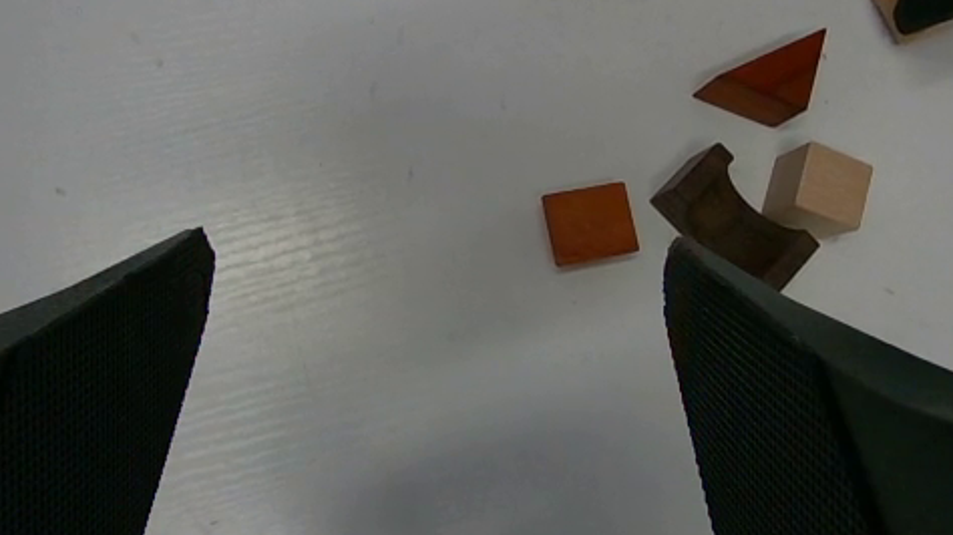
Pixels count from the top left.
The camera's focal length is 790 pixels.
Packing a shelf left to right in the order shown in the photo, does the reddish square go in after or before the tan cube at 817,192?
before
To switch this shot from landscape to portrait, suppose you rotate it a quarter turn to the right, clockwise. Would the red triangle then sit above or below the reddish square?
below
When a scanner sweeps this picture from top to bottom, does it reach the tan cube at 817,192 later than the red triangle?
yes
